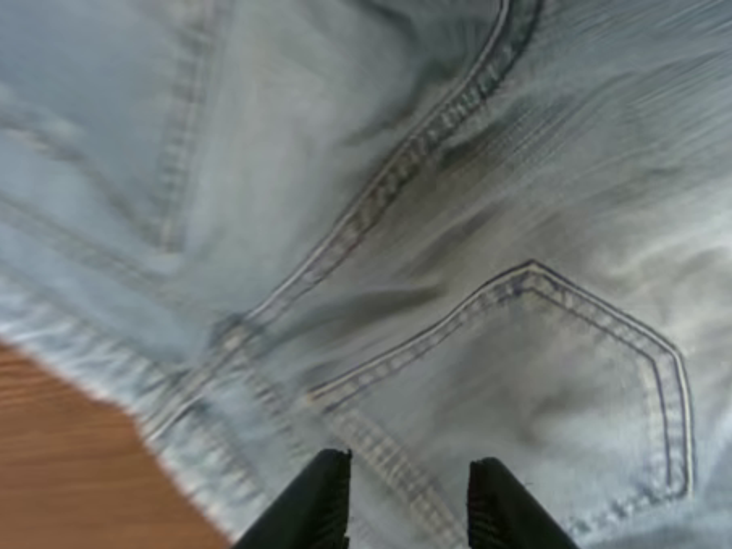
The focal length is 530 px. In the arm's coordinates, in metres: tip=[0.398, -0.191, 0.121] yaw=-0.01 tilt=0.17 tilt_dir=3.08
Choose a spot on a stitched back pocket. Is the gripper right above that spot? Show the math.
Stitched back pocket: at (537, 381)
Where the gripper would land: (464, 246)
Gap right in the picture ≈ 0.035 m
Gap up in the picture ≈ -0.060 m
Picture right, in the arm's axes = (cos(yaw), sin(yaw)) = (cos(-0.01), sin(-0.01)) = (1.000, -0.010)
Picture up, in the arm's axes = (-sin(yaw), cos(yaw)) = (0.010, 1.000)
Move = gap right × picture right + gap up × picture up = 0.035 × (1.000, -0.010) + (-0.060) × (0.010, 1.000) = (0.034, -0.060) m
Target = tip + move = (0.398, -0.191) + (0.034, -0.060) = (0.432, -0.251) m
Distance to move = √(0.034² + (-0.060)²) = 0.069 m
Lined up (within 0.02 m)? 0.069 ≥ 0.02, so no
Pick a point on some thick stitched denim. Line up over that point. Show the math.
Thick stitched denim: at (422, 233)
Where the gripper would land: (464, 246)
Gap right in the picture ≈ -0.016 m
Gap up in the picture ≈ 0.004 m
Picture right, in the arm's axes = (cos(yaw), sin(yaw)) = (cos(-0.01), sin(-0.01)) = (1.000, -0.010)
Picture up, in the arm's axes = (-sin(yaw), cos(yaw)) = (0.010, 1.000)
Move = gap right × picture right + gap up × picture up = -0.016 × (1.000, -0.010) + 0.004 × (0.010, 1.000) = (-0.016, 0.004) m
Target = tip + move = (0.398, -0.191) + (-0.016, 0.004) = (0.382, -0.187) m
Distance to move = √((-0.016)² + 0.004²) = 0.016 m
Lined up already (within 0.02 m)? 0.016 < 0.02, so yes
